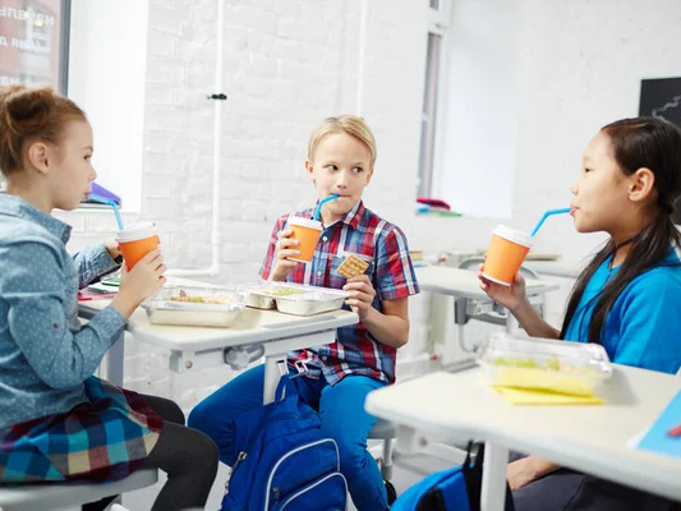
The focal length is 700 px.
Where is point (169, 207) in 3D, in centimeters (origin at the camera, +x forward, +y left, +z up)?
(294, 72, 20)

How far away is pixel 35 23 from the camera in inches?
109

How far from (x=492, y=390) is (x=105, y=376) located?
1.92 metres

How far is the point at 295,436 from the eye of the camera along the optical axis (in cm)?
165

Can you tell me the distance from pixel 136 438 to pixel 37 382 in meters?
0.22

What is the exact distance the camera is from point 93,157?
2936 mm

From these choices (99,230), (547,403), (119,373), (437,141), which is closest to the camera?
(547,403)

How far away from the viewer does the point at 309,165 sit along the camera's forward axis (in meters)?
2.13

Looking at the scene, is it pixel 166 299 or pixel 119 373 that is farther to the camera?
pixel 119 373

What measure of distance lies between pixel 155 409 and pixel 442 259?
105 inches

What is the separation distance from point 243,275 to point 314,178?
1241 millimetres

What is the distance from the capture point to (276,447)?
1616mm

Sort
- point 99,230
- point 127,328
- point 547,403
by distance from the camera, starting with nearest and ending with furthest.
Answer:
1. point 547,403
2. point 127,328
3. point 99,230

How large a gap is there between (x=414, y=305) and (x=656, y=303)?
279 cm

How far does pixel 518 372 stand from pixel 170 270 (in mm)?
2104

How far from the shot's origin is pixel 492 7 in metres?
4.67

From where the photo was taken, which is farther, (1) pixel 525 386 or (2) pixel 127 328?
(2) pixel 127 328

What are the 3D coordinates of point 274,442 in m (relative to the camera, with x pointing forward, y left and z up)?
(1.62, 0.15, -0.43)

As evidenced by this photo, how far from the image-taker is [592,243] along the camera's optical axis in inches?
186

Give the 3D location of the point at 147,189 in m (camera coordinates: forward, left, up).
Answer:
(2.85, 0.79, 0.27)

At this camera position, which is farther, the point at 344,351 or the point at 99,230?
the point at 99,230

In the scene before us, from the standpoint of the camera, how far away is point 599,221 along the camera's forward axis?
5.12 ft

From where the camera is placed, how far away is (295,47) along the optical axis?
3308 mm
